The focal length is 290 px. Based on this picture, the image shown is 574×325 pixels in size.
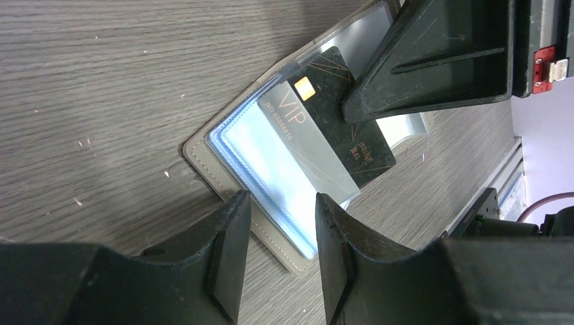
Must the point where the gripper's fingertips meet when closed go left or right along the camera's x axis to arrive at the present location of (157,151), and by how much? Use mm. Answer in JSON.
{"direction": "left", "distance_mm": 55}

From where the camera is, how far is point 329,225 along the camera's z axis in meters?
0.098

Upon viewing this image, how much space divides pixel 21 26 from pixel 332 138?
142 mm

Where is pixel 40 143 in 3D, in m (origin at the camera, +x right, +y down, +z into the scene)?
(-0.088, -0.008, 0.103)

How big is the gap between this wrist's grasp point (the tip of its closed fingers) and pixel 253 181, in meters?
0.019

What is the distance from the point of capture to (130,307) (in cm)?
4.2

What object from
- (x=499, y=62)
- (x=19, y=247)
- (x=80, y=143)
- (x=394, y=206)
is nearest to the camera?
(x=19, y=247)

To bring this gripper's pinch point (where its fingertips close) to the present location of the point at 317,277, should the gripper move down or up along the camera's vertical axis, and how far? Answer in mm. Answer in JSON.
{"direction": "down", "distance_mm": 58}

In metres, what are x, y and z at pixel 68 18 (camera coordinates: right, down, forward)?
(-0.082, -0.054, 0.108)

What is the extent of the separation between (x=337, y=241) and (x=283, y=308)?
0.113 meters

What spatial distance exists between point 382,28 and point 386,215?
0.148m

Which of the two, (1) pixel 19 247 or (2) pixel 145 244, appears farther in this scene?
(2) pixel 145 244

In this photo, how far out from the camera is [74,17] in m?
0.109

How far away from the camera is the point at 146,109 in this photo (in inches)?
4.95

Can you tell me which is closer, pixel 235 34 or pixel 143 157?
pixel 143 157

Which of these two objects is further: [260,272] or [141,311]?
[260,272]

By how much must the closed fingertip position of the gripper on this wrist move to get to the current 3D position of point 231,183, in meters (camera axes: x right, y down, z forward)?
(-0.026, -0.008, 0.002)

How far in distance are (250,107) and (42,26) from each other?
0.087 metres

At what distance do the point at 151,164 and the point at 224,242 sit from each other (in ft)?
0.204

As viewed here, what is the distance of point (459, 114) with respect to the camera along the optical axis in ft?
1.166

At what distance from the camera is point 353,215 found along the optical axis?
0.723 feet

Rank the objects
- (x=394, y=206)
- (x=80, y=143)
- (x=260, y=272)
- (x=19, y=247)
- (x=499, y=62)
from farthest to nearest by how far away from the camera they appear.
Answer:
(x=394, y=206)
(x=260, y=272)
(x=499, y=62)
(x=80, y=143)
(x=19, y=247)

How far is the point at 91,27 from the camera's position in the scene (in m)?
0.112

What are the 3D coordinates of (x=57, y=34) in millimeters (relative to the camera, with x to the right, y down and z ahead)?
(-84, -48, 106)

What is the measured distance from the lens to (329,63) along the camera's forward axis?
0.165 meters

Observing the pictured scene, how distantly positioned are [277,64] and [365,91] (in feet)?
0.175

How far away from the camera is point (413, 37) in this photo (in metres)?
0.141
